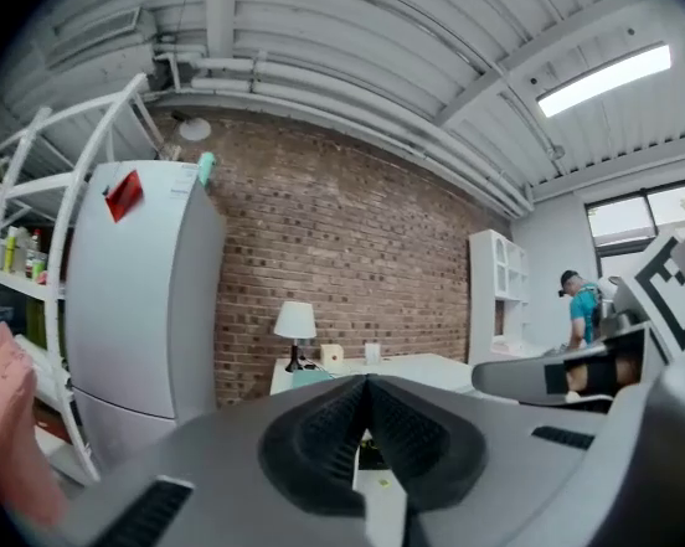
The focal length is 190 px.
> What's the depth to pixel x=431, y=356 (centimeters)?
Depth: 124 centimeters.
> State how much farther from the camera pixel x=305, y=125 is than pixel x=227, y=320. Report lengths in centimeters.
I'd say 29 centimeters.
> From where this photo was taken, how far away is pixel x=341, y=316 (centimeters)?
119 centimeters from the camera.
> Let me check the distance from pixel x=227, y=320 to pixel x=305, y=125. Report lengths in centimeters.
They're about 149 centimeters apart.
> Judging from the image, how far is pixel x=205, y=395 from pixel x=458, y=293 (centimeters)?
Close to 202 centimeters.
> Which is the closer of the two, pixel x=458, y=293 or pixel x=205, y=395?
Pixel x=205, y=395 is nearer.
